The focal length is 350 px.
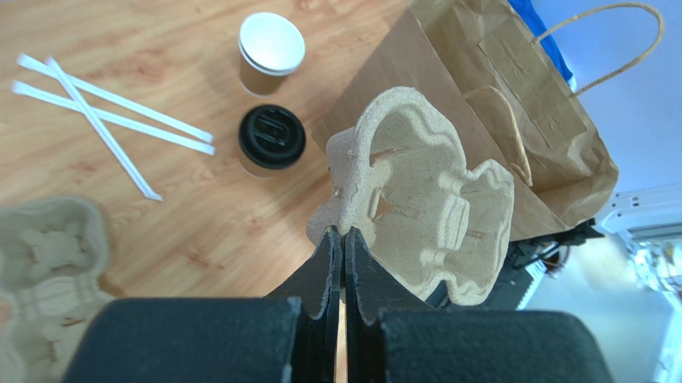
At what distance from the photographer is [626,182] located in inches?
33.89

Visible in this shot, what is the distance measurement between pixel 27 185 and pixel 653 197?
0.856m

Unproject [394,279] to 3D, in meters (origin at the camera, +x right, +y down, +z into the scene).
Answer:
(0.013, 0.022, 0.091)

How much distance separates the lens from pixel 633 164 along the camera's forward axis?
82.6 centimetres

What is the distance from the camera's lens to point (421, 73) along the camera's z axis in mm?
336

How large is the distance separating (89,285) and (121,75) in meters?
0.290

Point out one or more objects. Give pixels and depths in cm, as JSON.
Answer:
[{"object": "unlidded cup", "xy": [272, 44], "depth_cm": 47.2}, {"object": "takeout coffee", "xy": [272, 137], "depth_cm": 44.0}, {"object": "moulded pulp cup carrier", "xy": [424, 216], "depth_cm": 18.3}]

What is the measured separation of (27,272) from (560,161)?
616 mm

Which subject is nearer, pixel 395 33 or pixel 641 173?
pixel 395 33

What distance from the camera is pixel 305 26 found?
633 mm

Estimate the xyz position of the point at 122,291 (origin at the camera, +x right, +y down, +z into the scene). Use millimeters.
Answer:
(-273, 119, 418)

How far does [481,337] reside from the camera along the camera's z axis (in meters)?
0.031

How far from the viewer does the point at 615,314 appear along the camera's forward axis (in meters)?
0.776

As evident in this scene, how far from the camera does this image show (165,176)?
471mm

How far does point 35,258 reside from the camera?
38.5 centimetres

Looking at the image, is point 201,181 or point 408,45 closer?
point 408,45

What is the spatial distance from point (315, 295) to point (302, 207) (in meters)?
0.467

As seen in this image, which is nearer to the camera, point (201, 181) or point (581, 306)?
point (201, 181)
